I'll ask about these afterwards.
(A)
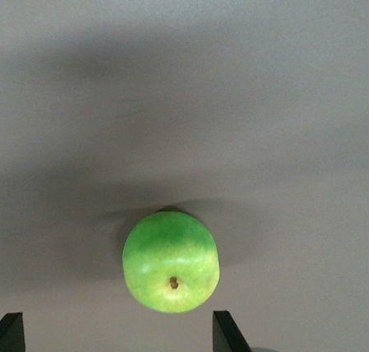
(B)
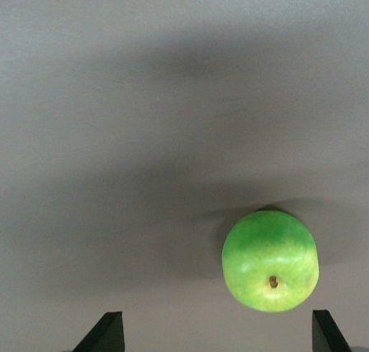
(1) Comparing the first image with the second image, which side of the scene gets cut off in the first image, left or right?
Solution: left
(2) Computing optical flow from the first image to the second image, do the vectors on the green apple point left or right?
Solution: right
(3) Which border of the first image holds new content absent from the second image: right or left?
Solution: right
